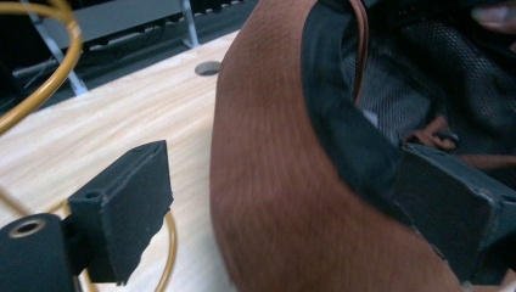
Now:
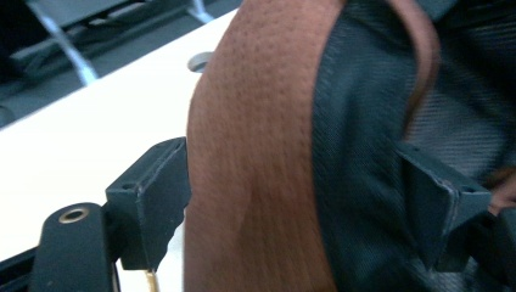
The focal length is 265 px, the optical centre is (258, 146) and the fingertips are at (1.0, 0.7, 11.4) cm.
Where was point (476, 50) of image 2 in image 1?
[406, 41]
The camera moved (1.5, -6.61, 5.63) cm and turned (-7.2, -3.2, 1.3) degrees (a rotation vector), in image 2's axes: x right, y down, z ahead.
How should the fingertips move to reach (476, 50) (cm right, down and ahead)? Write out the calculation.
In image 1: (406, 41)
Lens distortion: small
Corrected for the turn = (406, 41) rotated by (7.2, 3.2, -1.3) degrees = (433, -8)
Disparity in y = -8 - 50 = -58 px
Pixels from centre = -8 - 146 = -154 px
Depth = (focal length * move down - pixels from centre * move ahead) / disparity = (265 * (-6.61) - (-154) * 5.63) / (-58) = (-1751.65 - (-867.02)) / (-58) = -884.63 / (-58) = 15.3 cm
Right of the camera ≈ 12.8 cm
Down from the camera ≈ -5.6 cm
From the fingertips = (right, down, depth) - fingertips = (12.8, -5.6, 15.3) - (1.0, 0.7, 11.4) = (11.8, -6.3, 3.9) cm
Is that point where the fingertips would close? no
